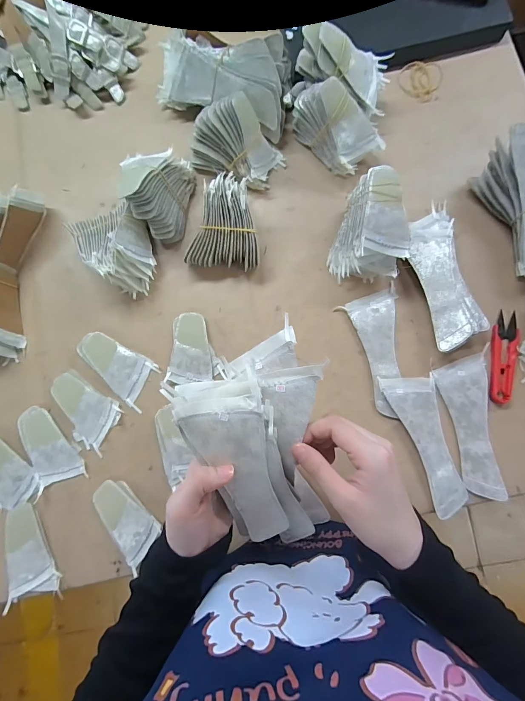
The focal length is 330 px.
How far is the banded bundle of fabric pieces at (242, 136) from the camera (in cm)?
43.9
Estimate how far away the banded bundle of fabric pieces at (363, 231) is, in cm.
41.4
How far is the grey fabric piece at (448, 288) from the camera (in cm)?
42.1
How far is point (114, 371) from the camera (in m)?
0.430
